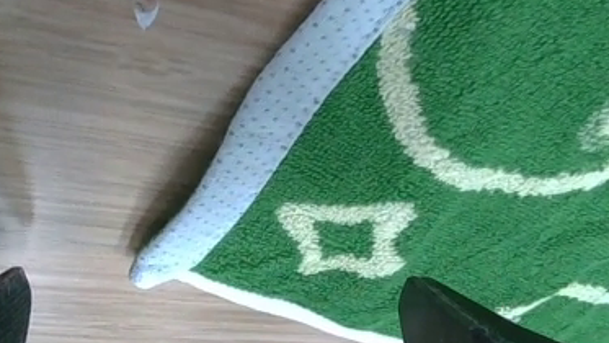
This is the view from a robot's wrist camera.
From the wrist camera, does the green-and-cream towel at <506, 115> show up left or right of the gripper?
For the green-and-cream towel at <506, 115>, it's right.

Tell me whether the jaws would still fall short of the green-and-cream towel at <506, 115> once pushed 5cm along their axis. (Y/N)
N

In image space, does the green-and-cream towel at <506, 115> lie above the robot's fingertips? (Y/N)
Y.

